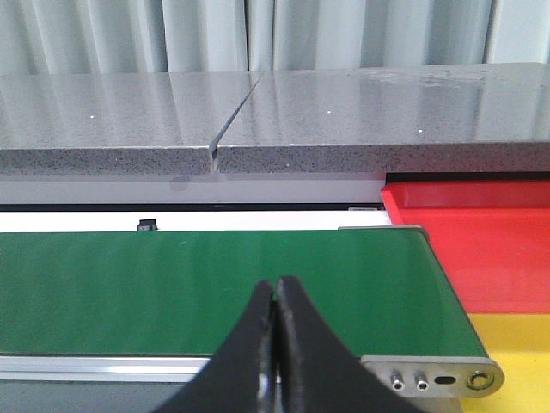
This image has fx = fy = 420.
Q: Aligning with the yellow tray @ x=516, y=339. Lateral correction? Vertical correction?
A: 18.5 cm to the right, then 14.9 cm down
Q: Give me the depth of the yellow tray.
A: Approximately 33.1 cm
